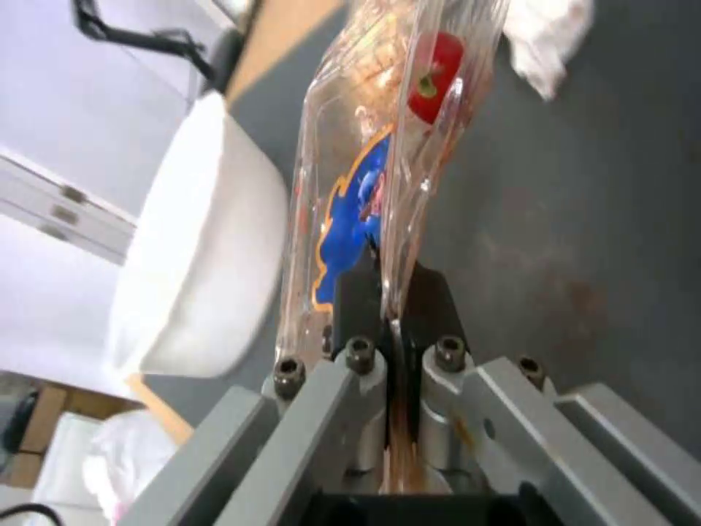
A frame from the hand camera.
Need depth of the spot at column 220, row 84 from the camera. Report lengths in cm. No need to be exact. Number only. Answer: 75
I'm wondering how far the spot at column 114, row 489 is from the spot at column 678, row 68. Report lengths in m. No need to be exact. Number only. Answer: 1.07
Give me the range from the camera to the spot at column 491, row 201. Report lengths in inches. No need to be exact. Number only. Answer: 8
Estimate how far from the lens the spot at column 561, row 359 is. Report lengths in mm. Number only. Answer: 150
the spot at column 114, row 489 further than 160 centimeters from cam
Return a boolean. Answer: false
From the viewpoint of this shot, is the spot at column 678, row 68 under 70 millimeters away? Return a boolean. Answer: false
